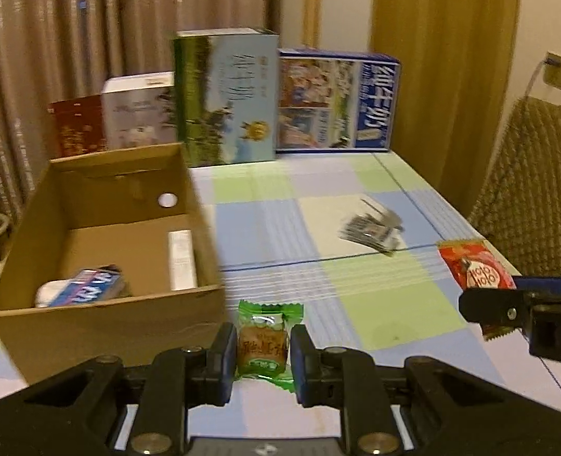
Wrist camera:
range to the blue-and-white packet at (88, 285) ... 0.353 m.
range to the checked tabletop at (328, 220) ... 0.641 m.
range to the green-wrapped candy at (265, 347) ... 0.140 m.
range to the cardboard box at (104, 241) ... 0.557 m.
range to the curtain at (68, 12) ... 1.218 m.
